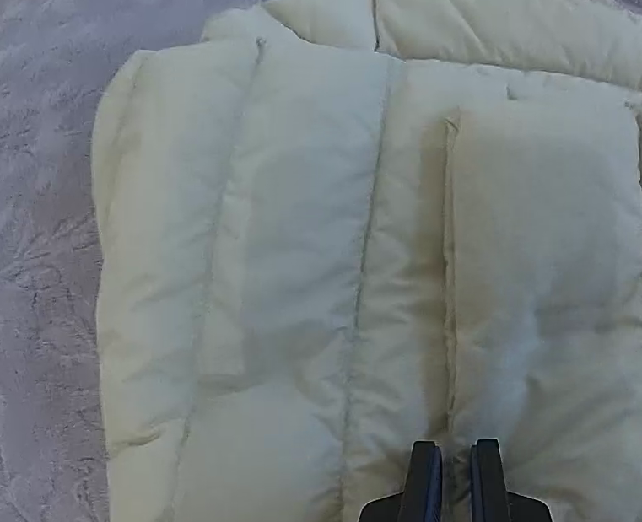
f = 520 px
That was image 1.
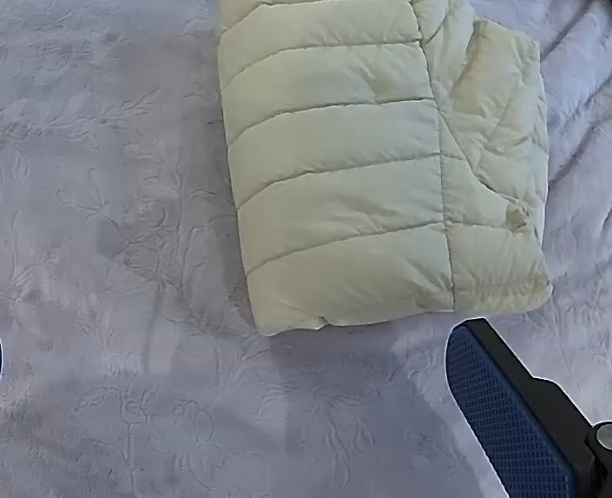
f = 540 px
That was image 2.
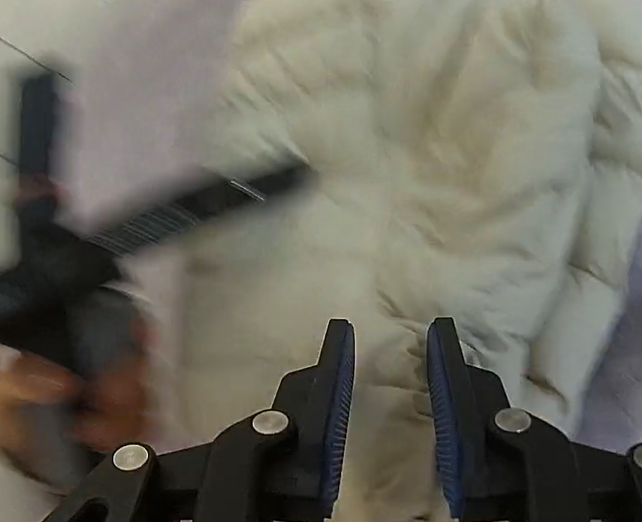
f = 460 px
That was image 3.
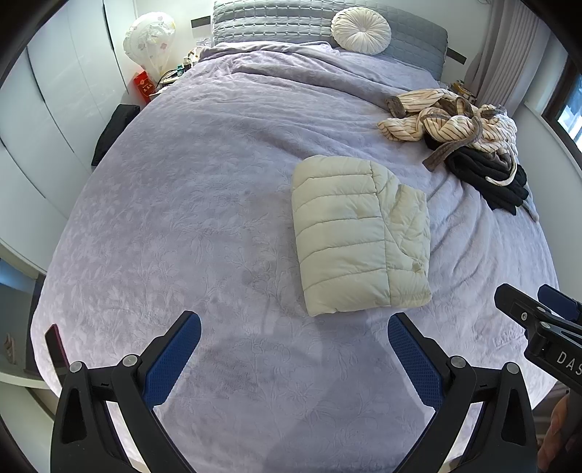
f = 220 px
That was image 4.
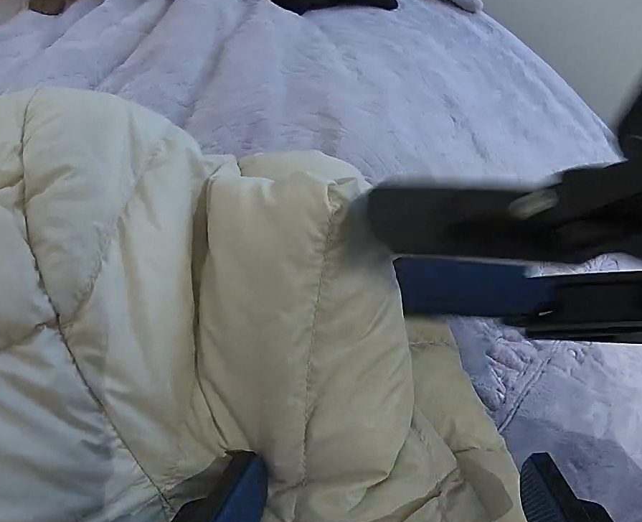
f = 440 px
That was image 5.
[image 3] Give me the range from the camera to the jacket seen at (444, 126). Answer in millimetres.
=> 161
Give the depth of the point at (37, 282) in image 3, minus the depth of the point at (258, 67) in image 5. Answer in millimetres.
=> -131
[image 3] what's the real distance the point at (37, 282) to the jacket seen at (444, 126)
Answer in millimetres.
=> 165
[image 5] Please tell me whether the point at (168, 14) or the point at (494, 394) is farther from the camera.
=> point at (168, 14)
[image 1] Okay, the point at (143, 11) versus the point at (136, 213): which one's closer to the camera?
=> point at (136, 213)
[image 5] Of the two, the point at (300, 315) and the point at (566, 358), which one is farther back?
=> point at (566, 358)
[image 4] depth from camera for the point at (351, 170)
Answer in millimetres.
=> 375
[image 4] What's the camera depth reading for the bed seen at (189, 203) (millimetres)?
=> 455
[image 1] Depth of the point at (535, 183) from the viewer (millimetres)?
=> 119
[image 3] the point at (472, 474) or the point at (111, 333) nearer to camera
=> point at (472, 474)
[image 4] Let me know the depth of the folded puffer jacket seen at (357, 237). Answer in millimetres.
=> 329
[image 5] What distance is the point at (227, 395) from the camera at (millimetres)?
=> 127
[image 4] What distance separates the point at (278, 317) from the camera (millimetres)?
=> 360
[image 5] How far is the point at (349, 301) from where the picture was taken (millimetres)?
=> 121
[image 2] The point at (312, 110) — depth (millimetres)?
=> 340
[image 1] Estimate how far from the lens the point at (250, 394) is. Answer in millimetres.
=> 116
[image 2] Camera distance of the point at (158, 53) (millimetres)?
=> 432
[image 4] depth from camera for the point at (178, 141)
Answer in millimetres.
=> 560
